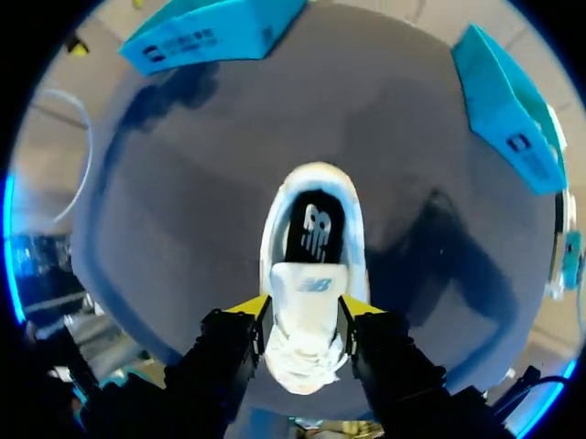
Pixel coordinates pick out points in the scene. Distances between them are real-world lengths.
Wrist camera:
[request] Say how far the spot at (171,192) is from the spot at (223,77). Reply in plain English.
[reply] Somewhere around 8.7 inches.
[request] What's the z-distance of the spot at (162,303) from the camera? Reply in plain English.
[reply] Close to 9.8 inches.
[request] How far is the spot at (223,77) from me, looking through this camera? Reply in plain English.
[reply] The spot at (223,77) sits about 9.7 inches away.
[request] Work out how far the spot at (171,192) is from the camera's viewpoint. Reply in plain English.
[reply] The spot at (171,192) sits about 9.8 inches away.
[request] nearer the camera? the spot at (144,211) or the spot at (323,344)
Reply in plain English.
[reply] It looks like the spot at (323,344) is nearer.
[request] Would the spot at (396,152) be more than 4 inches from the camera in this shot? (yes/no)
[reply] yes
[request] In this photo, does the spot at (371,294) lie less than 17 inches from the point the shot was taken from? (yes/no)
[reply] yes
